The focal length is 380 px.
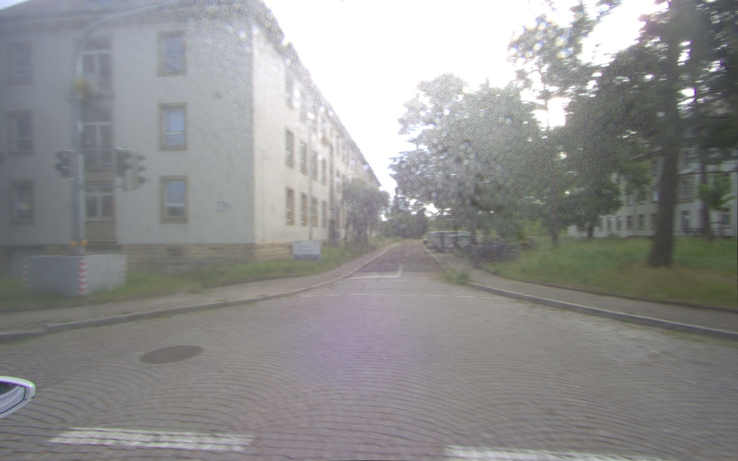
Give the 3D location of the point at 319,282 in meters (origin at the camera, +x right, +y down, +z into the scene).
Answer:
(-1.68, 1.46, 12.69)

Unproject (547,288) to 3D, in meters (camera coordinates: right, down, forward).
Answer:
(4.93, 1.36, 10.43)

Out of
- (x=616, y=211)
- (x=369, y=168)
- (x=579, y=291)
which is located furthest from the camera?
(x=369, y=168)

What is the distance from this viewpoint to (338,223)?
3875 centimetres

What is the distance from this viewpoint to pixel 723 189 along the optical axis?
20981mm

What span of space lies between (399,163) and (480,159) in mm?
5517

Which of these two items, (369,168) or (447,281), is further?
(369,168)

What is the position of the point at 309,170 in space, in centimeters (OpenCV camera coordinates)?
(-439, -469, 2759)

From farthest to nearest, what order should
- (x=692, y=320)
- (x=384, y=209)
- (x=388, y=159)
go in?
(x=384, y=209) > (x=388, y=159) > (x=692, y=320)

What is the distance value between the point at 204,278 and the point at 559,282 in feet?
44.4

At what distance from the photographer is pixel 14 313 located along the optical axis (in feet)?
24.5

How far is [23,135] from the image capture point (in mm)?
19934

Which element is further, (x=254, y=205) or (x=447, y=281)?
(x=254, y=205)

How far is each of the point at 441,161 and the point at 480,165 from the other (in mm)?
2339

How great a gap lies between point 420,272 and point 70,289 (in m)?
11.5

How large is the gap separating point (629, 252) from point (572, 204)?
127 ft

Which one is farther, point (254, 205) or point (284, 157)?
point (284, 157)

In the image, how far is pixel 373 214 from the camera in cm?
3695

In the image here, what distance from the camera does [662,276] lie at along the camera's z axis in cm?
1085

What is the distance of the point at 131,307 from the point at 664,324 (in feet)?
34.0

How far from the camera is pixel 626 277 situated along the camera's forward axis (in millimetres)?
11340

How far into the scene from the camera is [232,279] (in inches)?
592

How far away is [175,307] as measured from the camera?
816 centimetres
